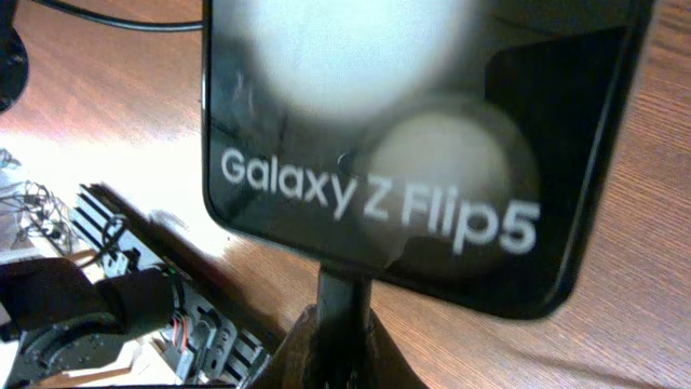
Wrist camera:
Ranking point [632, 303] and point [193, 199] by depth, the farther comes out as point [193, 199].
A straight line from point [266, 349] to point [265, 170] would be 29.7 centimeters long.
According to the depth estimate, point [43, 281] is 25.4 centimeters from the camera.
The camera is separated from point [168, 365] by 35.6 centimeters.
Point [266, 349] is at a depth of 32.0 centimeters.
